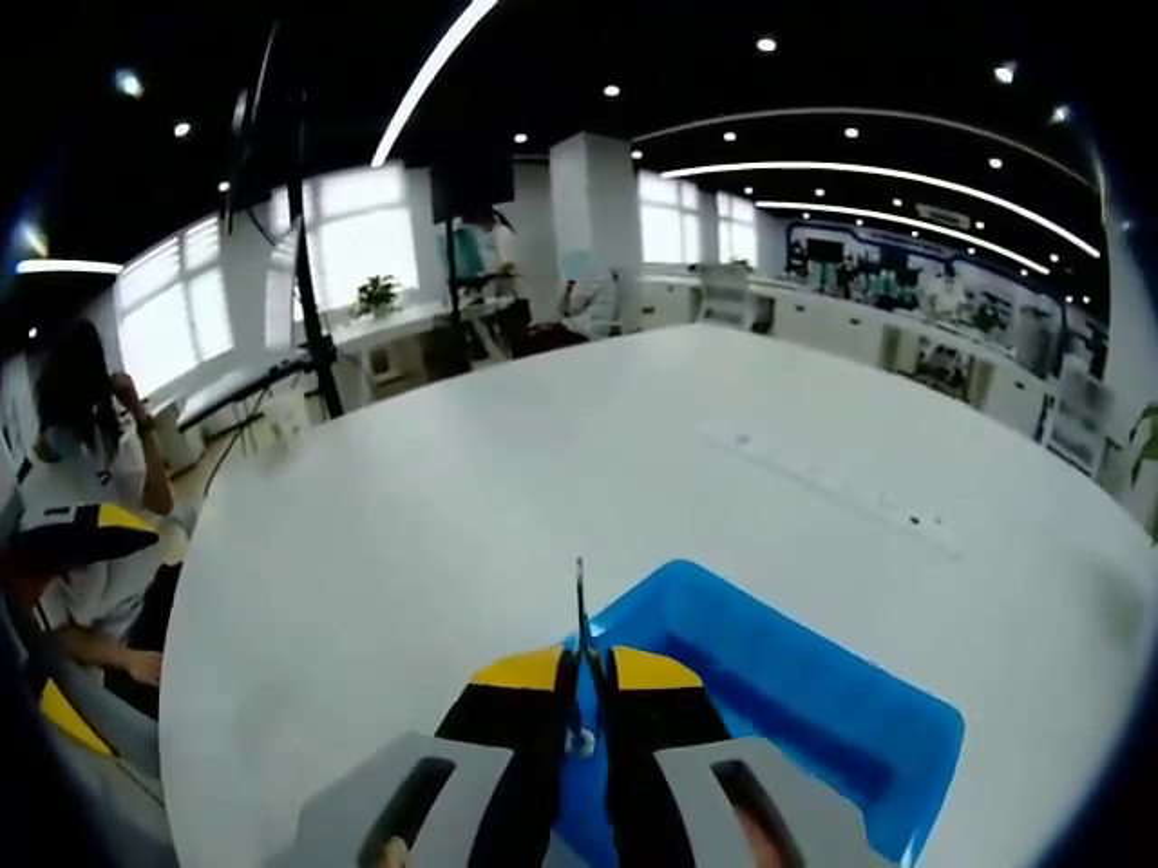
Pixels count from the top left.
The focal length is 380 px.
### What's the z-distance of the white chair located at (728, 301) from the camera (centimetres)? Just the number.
245.1

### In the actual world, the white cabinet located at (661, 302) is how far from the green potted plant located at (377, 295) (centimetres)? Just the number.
229.9

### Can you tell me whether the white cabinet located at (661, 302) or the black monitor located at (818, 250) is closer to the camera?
white cabinet

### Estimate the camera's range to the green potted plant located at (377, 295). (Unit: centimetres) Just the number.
240.5

